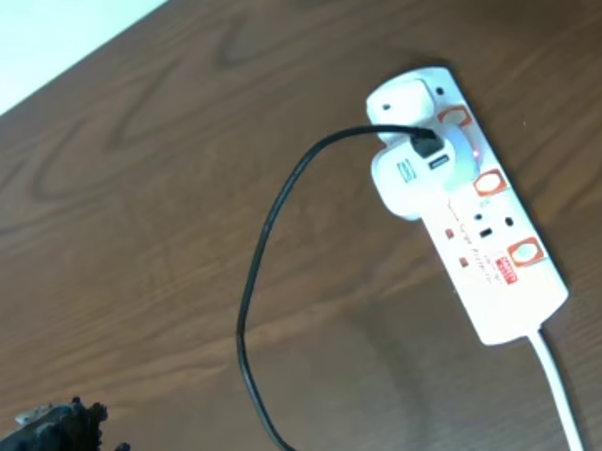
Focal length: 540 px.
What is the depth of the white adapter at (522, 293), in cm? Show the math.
Physical size ≈ 6.6 cm
Edge pixels: (473, 321), (559, 274)
Apparent size = √((559 - 473)² + (321 - 274)²) = 98 px
Distance from the camera = focal length × physical size / apparent size = 540 × 6.6 / 98 = 36.4 cm
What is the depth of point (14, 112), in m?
0.579
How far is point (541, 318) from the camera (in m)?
0.356
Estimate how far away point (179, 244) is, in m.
0.484
